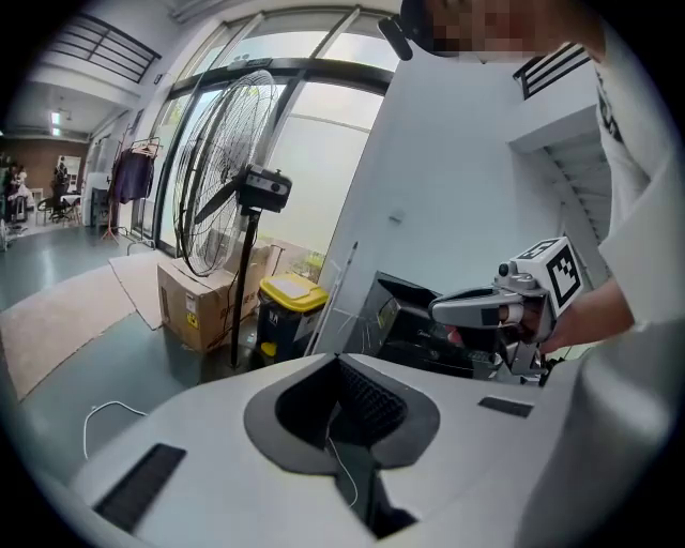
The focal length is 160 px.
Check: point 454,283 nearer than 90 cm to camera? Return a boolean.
false
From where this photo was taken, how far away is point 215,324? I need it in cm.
86.8 cm
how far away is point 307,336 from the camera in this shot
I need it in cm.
110.8 cm
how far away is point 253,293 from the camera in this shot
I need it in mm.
1234 mm
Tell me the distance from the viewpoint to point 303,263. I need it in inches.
57.5 in
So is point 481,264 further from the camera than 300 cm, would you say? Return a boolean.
false
